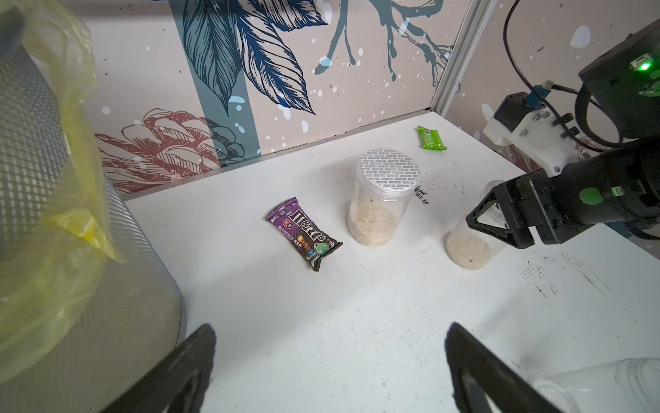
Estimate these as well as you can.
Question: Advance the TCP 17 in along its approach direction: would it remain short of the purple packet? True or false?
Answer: False.

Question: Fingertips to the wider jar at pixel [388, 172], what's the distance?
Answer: ~9.4 in.

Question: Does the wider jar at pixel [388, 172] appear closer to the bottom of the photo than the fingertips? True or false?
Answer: False.

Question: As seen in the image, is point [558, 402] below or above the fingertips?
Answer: Below.

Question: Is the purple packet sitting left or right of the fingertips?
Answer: Left.

